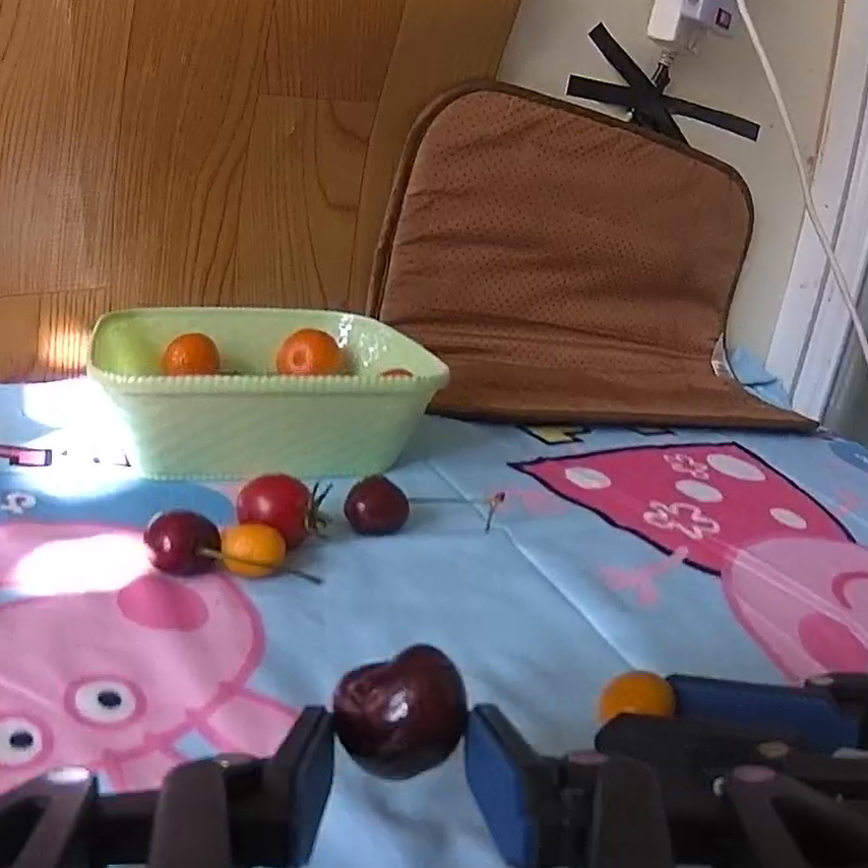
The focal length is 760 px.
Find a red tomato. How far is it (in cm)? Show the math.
Position in the image: (276, 498)
Endpoints: (242, 485), (313, 526)
Span in the image = √((313 - 242)² + (526 - 485)²) = 82 px
Physical span ≈ 3.2 cm
Depth = focal length × physical span / span in the image = 760 × 3.2 / 82 = 29.7 cm
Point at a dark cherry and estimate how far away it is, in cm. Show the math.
Position in the image: (400, 714)
Endpoints: (381, 661), (423, 770)
Span in the image = √((423 - 381)² + (770 - 661)²) = 117 px
Physical span ≈ 2.3 cm
Depth = focal length × physical span / span in the image = 760 × 2.3 / 117 = 14.9 cm
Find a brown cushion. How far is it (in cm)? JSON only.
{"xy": [558, 250], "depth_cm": 58.0}
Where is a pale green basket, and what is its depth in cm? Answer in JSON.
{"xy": [248, 420], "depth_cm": 32.7}
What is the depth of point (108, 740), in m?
0.196
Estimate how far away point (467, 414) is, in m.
0.469
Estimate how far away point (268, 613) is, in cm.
26.0
